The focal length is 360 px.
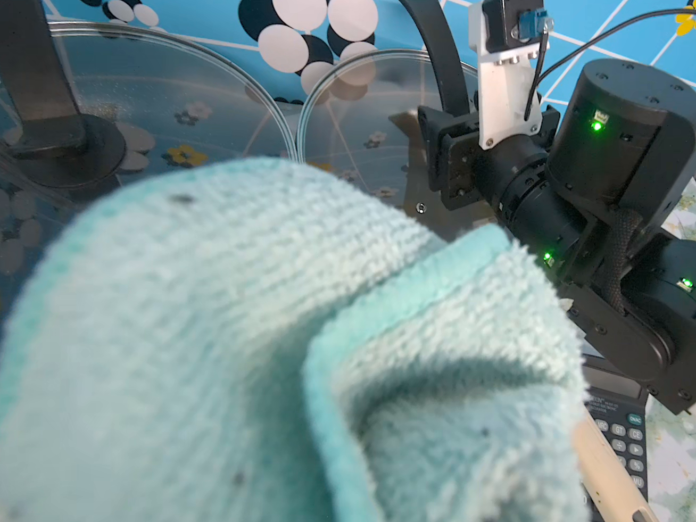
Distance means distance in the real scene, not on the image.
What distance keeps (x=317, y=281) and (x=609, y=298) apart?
18.6cm

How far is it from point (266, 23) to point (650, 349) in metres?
0.461

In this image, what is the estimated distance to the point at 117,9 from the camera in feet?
1.361

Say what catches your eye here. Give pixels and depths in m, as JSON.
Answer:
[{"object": "mint-green cloth", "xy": [248, 367], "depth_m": 0.056}]

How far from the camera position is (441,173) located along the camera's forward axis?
28.9 cm

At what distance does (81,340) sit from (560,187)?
0.215 meters

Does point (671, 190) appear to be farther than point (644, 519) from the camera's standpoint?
No

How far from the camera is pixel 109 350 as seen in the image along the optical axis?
0.179 ft

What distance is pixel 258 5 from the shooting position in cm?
40.3

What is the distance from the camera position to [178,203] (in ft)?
0.190

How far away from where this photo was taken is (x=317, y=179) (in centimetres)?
6.4

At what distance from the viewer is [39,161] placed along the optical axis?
11.49 inches

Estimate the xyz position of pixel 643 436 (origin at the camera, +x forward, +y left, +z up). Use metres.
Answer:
(0.339, -0.323, -0.181)

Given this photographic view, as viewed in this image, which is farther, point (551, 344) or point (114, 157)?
point (114, 157)

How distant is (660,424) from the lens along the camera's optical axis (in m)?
0.371

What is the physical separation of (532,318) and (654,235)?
0.639 feet

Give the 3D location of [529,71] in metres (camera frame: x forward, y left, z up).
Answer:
(0.237, -0.131, 0.129)

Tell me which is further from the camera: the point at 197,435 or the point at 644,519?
the point at 644,519
